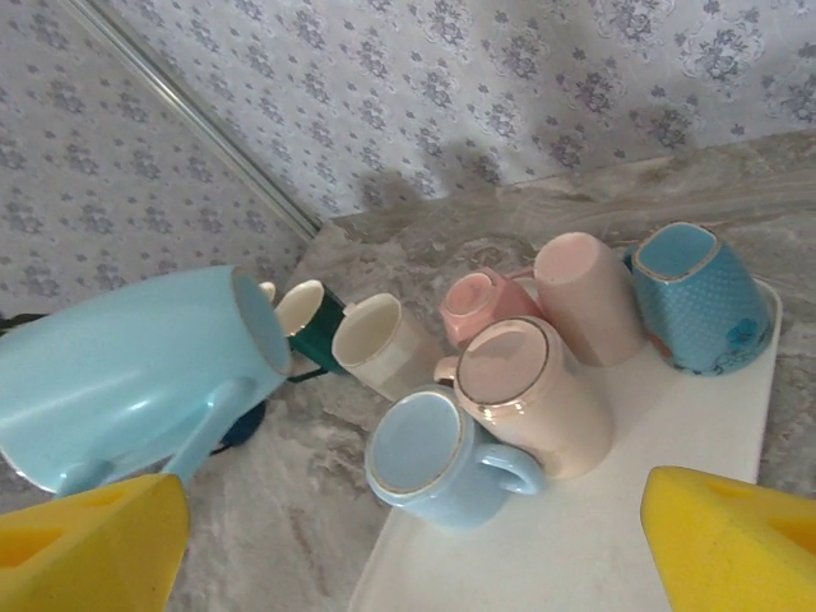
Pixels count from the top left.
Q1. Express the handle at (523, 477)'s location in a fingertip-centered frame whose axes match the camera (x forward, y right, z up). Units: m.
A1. (0.271, 0.082, -0.090)

